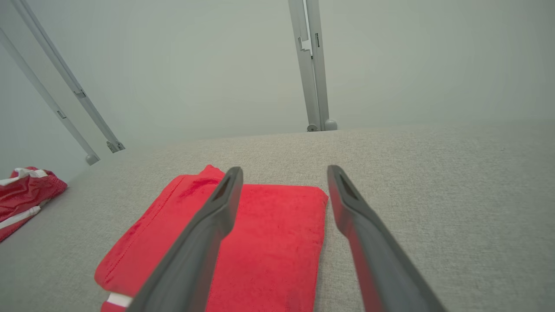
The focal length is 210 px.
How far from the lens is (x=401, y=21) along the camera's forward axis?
510 millimetres

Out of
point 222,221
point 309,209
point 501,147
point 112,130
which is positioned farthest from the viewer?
point 112,130

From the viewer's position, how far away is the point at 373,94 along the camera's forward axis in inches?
24.83

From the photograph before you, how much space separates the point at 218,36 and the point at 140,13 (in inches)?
11.08

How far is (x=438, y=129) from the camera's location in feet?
1.13

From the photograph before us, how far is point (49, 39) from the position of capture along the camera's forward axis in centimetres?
81.4

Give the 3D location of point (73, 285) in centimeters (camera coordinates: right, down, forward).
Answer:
(-24.5, 15.7, 24.3)

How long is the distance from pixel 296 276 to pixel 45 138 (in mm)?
1162

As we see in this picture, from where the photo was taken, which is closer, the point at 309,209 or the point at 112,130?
the point at 309,209

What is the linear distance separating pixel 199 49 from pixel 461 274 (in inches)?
31.06

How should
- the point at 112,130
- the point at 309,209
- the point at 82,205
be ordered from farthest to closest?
the point at 112,130 → the point at 82,205 → the point at 309,209

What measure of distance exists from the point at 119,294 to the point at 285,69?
0.63m

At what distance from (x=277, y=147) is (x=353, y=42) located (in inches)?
15.48

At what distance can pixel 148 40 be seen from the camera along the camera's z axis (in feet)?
2.34

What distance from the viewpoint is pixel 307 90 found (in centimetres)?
67.3

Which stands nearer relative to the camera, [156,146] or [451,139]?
[451,139]

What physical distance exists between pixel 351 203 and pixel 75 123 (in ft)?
4.18

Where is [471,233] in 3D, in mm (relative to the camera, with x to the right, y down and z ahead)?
(179, 71, 189)

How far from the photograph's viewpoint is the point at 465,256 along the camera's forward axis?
175 mm

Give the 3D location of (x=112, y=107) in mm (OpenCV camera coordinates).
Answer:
(-745, -220, 950)

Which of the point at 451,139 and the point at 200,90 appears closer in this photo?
the point at 451,139

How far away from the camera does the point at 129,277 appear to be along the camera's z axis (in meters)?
0.20

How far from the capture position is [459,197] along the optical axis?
0.727 feet
